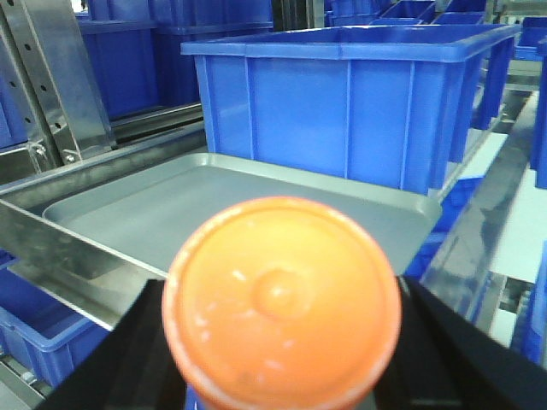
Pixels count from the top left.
Along the viewing axis, the spot at pixel (22,51) lies beyond the shallow grey tray at (155,214) by 6.9cm.
The spot at pixel (259,103) is at a depth of 53.5cm.
The blue crate at (342,103) has a depth from the camera of 47.0cm.
The actual distance between the spot at pixel (259,103) and the blue crate at (342,103) is close to 11.5cm.
Comparing the spot at pixel (443,136) and the spot at pixel (395,343), the more distant object is the spot at pixel (443,136).
From the viewpoint of this photo, the orange capacitor at (282,299) is 8.9cm away.
The distance from the camera to the spot at pixel (148,85) is 86.5cm.
